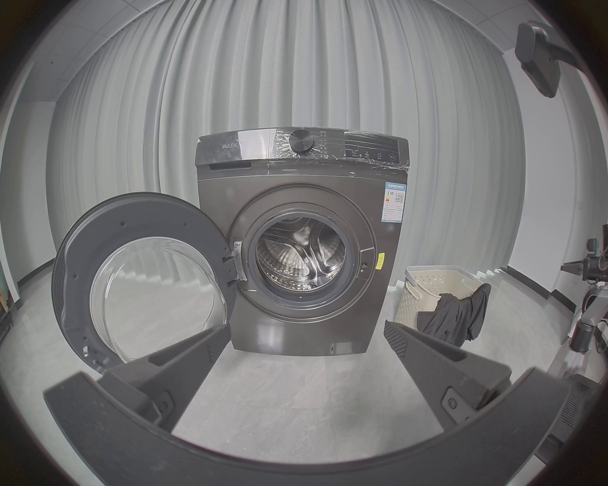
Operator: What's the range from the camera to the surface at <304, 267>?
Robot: It's 30.1 inches away.
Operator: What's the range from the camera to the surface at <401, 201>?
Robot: It's 16.2 inches away.
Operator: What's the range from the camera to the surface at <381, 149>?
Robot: It's 14.4 inches away.
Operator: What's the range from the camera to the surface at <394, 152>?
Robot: It's 14.4 inches away.
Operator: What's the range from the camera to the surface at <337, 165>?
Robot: It's 15.0 inches away.
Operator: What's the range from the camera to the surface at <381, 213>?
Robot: It's 16.7 inches away.
